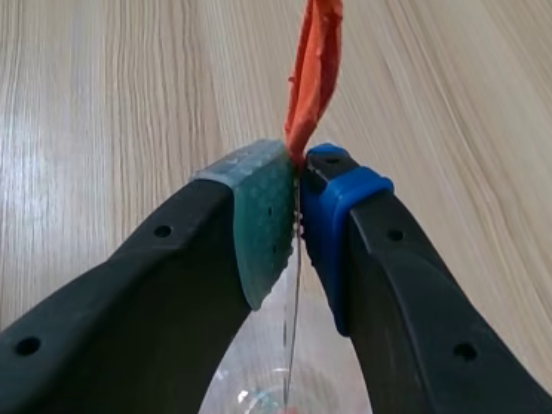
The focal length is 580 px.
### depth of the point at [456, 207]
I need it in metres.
0.401

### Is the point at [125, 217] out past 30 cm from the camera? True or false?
True.

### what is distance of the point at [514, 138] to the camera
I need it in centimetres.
42.5

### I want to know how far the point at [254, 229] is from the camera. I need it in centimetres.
11.1

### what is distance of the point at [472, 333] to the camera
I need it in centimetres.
6.8

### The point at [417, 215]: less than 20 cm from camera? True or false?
False.

